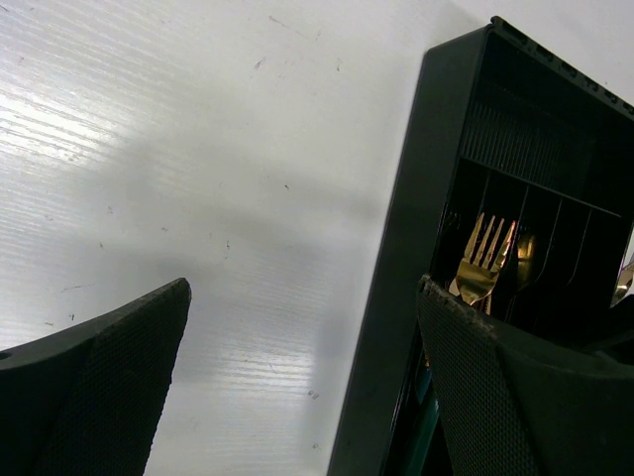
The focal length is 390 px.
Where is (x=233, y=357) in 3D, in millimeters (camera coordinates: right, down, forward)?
(-51, 70, 235)

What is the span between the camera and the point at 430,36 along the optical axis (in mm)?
263

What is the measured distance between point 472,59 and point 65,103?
8.45 inches

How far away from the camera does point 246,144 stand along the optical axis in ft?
0.72

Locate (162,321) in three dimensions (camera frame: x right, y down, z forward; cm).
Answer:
(-4.8, 2.5, 12.2)

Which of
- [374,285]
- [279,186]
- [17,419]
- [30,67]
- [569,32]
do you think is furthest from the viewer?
[569,32]

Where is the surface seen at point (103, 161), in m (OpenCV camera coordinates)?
(-0.104, -0.039, 0.189)

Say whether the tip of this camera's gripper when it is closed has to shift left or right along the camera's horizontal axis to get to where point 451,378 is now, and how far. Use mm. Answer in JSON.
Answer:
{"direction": "right", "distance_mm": 43}

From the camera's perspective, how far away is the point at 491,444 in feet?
0.27

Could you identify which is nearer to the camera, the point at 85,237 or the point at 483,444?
the point at 483,444

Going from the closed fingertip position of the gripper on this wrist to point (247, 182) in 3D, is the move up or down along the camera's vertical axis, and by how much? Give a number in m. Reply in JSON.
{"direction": "up", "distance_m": 0.050}

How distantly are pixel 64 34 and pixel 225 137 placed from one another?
0.08 metres

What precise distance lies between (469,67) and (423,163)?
0.06 m

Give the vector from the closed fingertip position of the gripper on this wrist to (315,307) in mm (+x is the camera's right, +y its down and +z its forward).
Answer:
(5, 27, 106)

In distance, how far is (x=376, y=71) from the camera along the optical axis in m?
0.25

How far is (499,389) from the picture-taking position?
0.08m

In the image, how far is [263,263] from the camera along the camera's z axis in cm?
23.4

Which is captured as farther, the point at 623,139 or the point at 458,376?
the point at 623,139

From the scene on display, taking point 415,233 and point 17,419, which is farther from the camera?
point 415,233

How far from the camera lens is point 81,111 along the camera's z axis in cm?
18.2

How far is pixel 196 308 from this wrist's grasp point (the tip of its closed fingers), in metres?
0.10

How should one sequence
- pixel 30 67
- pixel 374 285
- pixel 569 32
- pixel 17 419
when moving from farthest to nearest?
1. pixel 569 32
2. pixel 374 285
3. pixel 30 67
4. pixel 17 419

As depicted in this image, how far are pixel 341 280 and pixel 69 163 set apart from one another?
0.548 feet

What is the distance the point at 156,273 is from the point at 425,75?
20.9 cm

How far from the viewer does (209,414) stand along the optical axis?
23.4cm

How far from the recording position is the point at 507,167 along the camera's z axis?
12.14 inches
